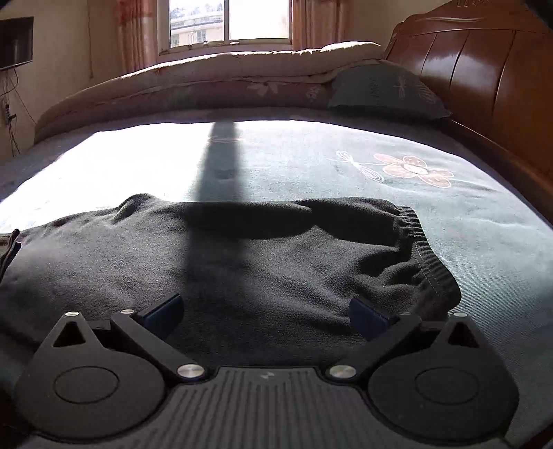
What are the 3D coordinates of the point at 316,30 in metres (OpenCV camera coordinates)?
(0.419, -1.855, 1.719)

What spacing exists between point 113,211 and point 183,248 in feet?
0.403

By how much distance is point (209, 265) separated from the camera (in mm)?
211

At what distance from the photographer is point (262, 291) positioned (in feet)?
0.620

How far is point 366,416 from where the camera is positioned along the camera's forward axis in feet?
0.130

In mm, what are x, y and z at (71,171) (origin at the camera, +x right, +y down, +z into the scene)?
(-443, -149, 440)

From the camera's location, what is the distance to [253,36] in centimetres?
196.2

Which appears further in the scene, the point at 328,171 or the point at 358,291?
the point at 328,171

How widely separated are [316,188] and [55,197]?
1.478 ft

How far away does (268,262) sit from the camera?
21.5 cm

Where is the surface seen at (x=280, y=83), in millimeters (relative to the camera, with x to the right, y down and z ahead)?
(44, -586, 850)

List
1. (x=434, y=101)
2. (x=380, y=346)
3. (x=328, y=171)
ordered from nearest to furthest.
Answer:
(x=380, y=346) → (x=328, y=171) → (x=434, y=101)

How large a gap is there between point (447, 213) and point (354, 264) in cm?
19.3

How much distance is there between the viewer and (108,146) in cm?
55.9

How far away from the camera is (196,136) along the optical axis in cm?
54.8

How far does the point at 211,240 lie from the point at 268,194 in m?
0.110

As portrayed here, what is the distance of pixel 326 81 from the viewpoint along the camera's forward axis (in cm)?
83.2

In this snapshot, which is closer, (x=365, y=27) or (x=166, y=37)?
(x=365, y=27)

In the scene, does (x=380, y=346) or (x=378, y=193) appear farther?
(x=378, y=193)

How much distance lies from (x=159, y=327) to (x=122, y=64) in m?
2.968

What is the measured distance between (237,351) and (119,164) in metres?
0.461

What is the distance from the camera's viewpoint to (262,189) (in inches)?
12.85

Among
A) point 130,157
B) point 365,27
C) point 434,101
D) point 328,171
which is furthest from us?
point 365,27
